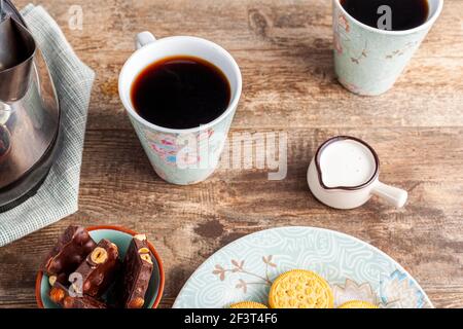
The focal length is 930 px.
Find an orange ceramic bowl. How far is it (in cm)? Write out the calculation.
Pixel: (122, 246)
Edge pixels: (35, 281), (159, 259)
Size in the image = √((159 − 35)² + (281 − 259)²) = 126 px
Real size ≈ 9.4 cm
Distance from the camera = focal length × real size ÷ size in the image = 930 × 9.4 ÷ 126 = 69.4 cm
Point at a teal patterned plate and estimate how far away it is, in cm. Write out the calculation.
Pixel: (299, 253)
Edge pixels: (197, 269), (421, 288)
Size in the image = √((421 − 197)² + (288 − 269)²) = 225 px
Real size ≈ 17.4 cm
Distance from the camera = focal length × real size ÷ size in the image = 930 × 17.4 ÷ 225 = 71.9 cm
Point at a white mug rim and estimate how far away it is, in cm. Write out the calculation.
Pixel: (181, 131)
Edge pixels: (118, 88), (242, 83)
Size in the image = √((242 − 118)² + (88 − 83)²) = 124 px
Real size ≈ 9.2 cm
Distance from the camera = focal length × real size ÷ size in the image = 930 × 9.2 ÷ 124 = 69.0 cm
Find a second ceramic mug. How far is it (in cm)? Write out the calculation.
Pixel: (188, 142)
Edge pixels: (171, 37), (189, 183)
Size in the image = √((189 − 171)² + (183 − 37)²) = 147 px
Real size ≈ 11.4 cm
Distance from the camera = focal length × real size ÷ size in the image = 930 × 11.4 ÷ 147 = 72.1 cm
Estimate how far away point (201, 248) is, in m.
0.738
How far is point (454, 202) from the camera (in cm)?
75.7
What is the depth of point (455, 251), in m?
0.738
